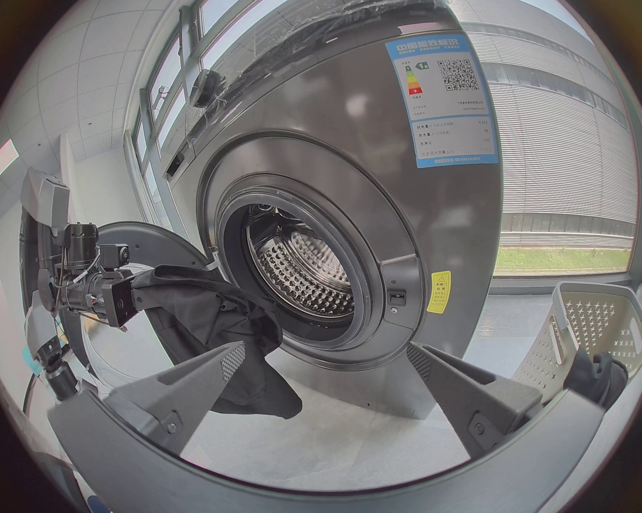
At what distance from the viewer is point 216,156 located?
213 mm

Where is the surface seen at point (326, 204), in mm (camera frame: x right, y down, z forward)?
(5, -55, 182)

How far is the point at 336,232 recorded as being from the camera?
18.8 cm

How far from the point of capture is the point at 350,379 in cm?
33.5

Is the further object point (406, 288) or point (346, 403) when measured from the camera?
point (346, 403)

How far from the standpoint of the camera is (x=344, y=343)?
28.1cm

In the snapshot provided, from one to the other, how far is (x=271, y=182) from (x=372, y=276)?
168 mm

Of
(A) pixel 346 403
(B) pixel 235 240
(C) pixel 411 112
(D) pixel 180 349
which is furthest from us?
(A) pixel 346 403

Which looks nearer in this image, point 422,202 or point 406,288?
point 422,202

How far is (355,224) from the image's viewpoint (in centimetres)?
17.7

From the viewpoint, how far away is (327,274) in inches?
21.62

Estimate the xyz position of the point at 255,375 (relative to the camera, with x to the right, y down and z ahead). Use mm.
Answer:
(-104, 189, 232)

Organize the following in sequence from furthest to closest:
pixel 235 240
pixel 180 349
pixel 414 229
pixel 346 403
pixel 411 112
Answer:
1. pixel 346 403
2. pixel 235 240
3. pixel 180 349
4. pixel 414 229
5. pixel 411 112

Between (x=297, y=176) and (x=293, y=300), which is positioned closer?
(x=297, y=176)

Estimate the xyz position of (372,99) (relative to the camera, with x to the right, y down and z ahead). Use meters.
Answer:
(0.040, -0.124, 0.105)

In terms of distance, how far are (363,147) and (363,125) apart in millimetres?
19

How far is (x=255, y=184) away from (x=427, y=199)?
0.663 feet

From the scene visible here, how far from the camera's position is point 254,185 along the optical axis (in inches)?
8.50

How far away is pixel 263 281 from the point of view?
436mm

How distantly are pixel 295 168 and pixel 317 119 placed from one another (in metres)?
0.057

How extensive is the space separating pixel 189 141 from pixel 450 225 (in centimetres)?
37.9

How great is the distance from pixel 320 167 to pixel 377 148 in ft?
0.193

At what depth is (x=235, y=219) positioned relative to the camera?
0.297 m
